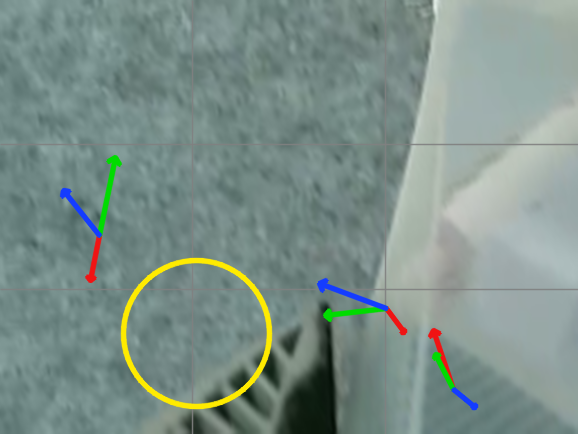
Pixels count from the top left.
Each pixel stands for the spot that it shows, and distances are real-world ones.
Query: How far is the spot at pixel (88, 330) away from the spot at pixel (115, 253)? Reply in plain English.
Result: Approximately 0.7 inches.
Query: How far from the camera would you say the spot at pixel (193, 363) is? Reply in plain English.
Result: Roughly 9.3 inches from the viewpoint.
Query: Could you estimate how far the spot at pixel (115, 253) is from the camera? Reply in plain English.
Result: About 9.4 inches from the camera.
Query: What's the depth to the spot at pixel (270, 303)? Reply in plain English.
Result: Roughly 9.3 inches.
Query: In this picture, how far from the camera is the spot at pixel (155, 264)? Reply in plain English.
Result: Close to 9.3 inches.
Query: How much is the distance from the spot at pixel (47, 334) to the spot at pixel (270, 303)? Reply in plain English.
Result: Somewhere around 2.0 inches.
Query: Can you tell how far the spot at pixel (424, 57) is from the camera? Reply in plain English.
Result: I'd say 9.2 inches.
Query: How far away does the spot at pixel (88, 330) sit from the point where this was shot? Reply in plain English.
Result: The depth is 9.4 inches.
